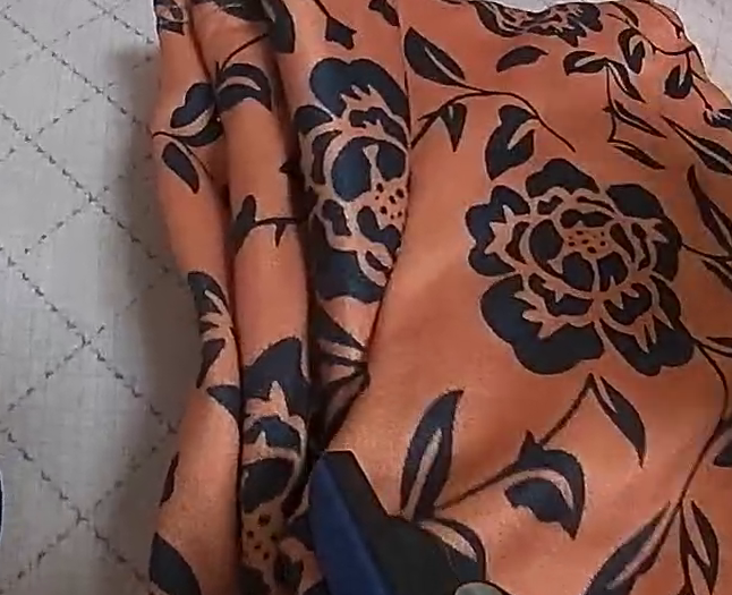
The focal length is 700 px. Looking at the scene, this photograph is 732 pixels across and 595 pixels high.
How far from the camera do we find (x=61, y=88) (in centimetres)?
20.3

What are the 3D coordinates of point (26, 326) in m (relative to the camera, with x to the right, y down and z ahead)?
(-0.083, 0.008, 0.156)

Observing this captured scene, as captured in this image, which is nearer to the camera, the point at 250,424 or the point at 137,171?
the point at 250,424

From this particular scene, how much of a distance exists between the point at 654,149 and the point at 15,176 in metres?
0.207

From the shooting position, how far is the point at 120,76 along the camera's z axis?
214 millimetres

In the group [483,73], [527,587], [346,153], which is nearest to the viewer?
[527,587]

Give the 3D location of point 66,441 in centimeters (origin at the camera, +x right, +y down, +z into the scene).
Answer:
(-6.7, 3.3, 14.5)

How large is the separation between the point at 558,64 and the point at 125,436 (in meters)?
0.189

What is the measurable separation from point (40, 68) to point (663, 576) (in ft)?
0.776

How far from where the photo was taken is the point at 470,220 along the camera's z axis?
0.577ft

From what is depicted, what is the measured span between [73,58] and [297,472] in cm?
16.4

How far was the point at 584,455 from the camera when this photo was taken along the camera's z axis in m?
0.145

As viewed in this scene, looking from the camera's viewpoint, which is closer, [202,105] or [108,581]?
[108,581]

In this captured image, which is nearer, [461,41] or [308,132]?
[308,132]

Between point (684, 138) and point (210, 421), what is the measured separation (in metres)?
0.198

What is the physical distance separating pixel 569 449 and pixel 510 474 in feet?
0.052

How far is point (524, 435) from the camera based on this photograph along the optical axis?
14.4 cm

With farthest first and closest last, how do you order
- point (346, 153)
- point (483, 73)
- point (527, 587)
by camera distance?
1. point (483, 73)
2. point (346, 153)
3. point (527, 587)

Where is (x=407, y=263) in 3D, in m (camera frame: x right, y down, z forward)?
(0.010, -0.008, 0.163)

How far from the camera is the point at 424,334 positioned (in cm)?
15.3

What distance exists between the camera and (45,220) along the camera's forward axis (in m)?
0.174

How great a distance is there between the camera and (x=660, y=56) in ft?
0.854

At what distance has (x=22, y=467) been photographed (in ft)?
0.452
